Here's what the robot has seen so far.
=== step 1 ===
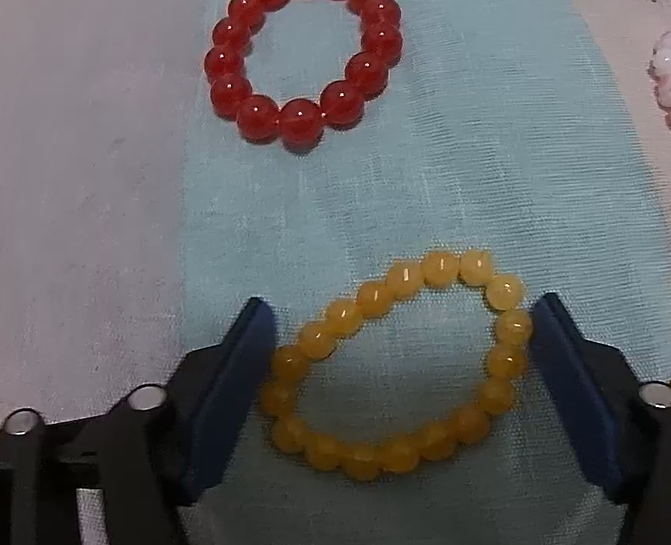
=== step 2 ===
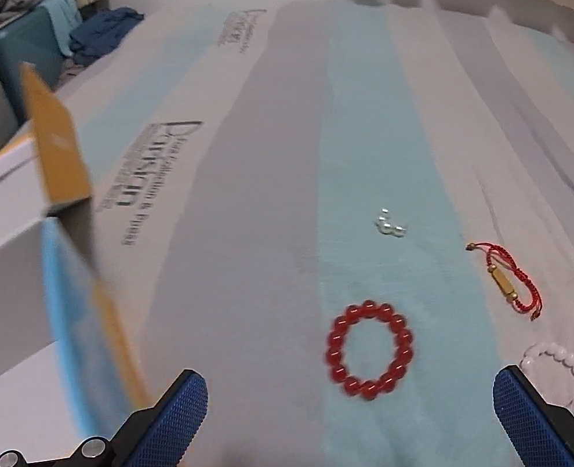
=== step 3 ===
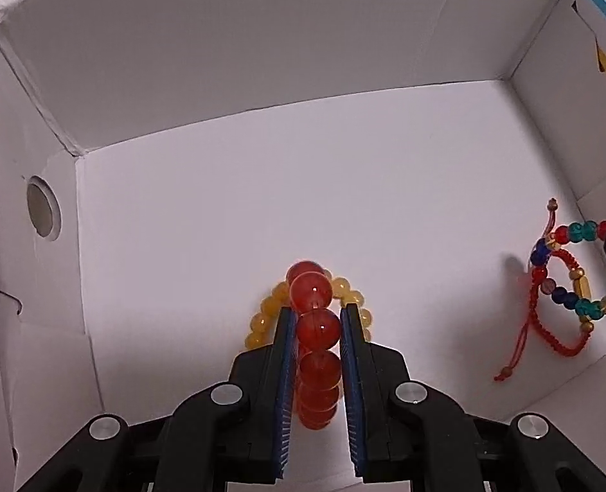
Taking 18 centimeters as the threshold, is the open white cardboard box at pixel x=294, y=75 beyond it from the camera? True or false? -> true
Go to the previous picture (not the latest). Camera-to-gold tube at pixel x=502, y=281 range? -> about 28.2 centimeters
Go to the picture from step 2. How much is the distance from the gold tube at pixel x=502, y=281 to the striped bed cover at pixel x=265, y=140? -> about 33.8 centimeters
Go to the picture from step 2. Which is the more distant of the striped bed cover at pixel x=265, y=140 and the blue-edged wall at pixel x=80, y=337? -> the striped bed cover
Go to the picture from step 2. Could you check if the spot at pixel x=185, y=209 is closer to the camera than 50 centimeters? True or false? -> true
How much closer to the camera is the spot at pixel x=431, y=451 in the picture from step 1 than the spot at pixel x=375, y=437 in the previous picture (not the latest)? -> 10.5 centimeters
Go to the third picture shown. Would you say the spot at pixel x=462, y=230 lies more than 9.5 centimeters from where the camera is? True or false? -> true
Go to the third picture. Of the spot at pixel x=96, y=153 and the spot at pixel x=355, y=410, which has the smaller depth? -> the spot at pixel x=355, y=410
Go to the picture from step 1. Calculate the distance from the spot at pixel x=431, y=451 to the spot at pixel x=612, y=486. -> about 5.2 centimeters
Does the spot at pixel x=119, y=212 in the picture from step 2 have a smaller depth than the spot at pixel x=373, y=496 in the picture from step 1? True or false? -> false
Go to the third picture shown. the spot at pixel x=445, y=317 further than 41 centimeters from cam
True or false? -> false
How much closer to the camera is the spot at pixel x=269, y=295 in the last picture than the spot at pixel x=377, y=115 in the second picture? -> 30.4 centimeters
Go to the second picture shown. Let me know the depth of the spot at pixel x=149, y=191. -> about 41.4 centimeters
